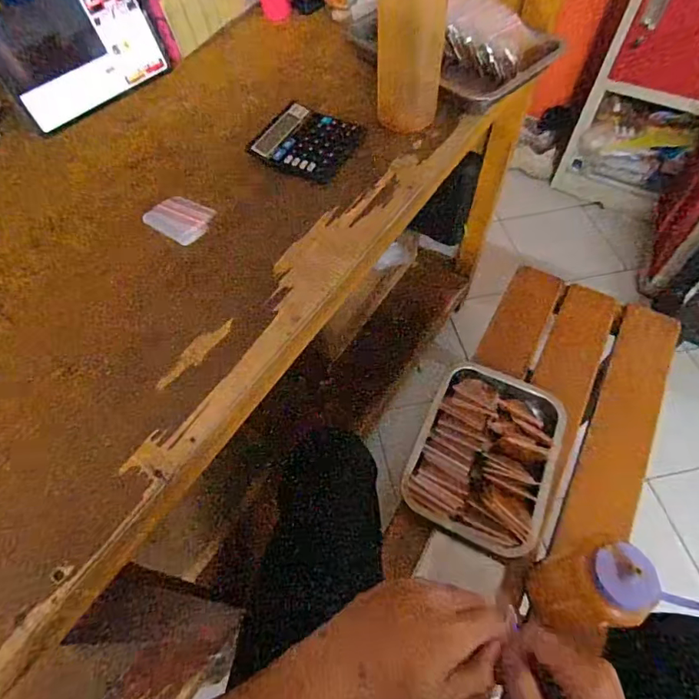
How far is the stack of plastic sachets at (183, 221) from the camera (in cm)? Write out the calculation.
Edge pixels: (153, 206), (206, 233)
True size ≈ 7.4 cm
Size in pixels = √((206 - 153)² + (233 - 206)²) = 59 px
Focal length ≈ 470 px
Depth = focal length × true size / size in pixels = 470 × 7.4 / 59 = 58.9 cm
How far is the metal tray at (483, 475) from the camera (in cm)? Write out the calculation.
Edge pixels: (521, 380), (459, 540)
True size ≈ 25.6 cm
Size in pixels = √((521 - 459)² + (540 - 380)²) = 172 px
Depth = focal length × true size / size in pixels = 470 × 25.6 / 172 = 70.0 cm
